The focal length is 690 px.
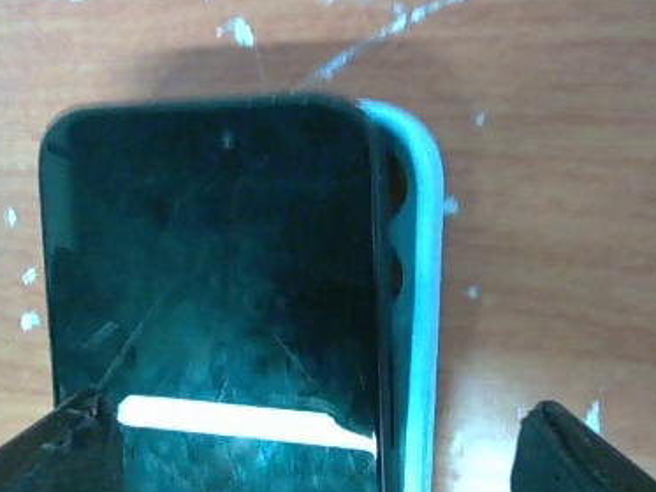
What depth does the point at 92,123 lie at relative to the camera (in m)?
0.135

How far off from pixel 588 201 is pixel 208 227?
6.8 cm

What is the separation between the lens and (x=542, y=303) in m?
0.126

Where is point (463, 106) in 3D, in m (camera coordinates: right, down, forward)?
(0.025, -0.026, 0.128)

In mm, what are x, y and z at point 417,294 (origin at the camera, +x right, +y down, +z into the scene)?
(16, 8, 123)

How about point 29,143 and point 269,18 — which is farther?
point 29,143

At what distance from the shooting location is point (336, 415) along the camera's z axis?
0.125 m

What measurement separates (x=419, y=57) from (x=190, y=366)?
7.4cm

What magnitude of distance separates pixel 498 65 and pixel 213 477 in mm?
94

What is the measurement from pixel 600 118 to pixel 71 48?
122mm

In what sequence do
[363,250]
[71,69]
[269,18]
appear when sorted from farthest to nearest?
1. [71,69]
2. [269,18]
3. [363,250]

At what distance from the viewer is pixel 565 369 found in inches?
4.94

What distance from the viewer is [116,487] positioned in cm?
9.6

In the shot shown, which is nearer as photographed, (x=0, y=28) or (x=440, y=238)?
(x=440, y=238)

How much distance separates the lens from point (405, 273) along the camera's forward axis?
0.122 meters

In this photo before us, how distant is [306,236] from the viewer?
12.2cm

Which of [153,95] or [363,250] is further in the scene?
[153,95]

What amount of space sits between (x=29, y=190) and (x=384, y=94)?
0.316 ft

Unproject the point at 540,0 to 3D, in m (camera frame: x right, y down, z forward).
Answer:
(0.038, -0.044, 0.121)

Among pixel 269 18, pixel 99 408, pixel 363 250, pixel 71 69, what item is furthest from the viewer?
pixel 71 69

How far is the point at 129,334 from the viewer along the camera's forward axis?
13.7cm

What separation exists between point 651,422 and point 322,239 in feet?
0.211

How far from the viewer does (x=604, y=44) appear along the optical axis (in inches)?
4.64
